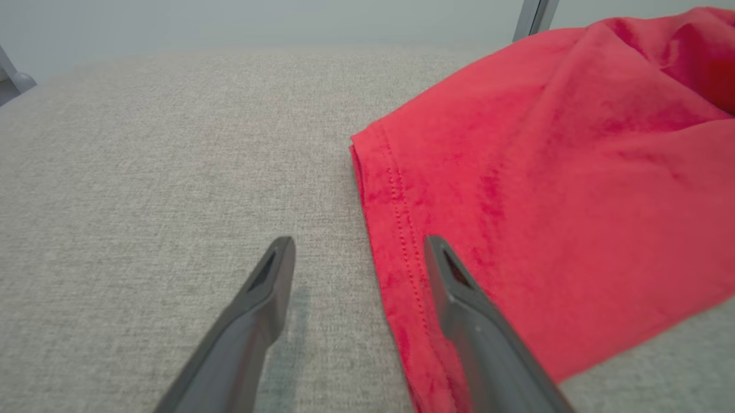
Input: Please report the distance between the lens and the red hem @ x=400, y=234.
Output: Roughly 13 cm from the viewpoint.
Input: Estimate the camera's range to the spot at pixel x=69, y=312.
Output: Its depth is about 11 cm.
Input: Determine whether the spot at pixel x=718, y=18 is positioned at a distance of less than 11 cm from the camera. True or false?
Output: false
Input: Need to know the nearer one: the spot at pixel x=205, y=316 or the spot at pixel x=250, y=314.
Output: The spot at pixel x=250, y=314 is closest.
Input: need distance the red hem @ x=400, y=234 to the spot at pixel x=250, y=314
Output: Just about 7 cm.
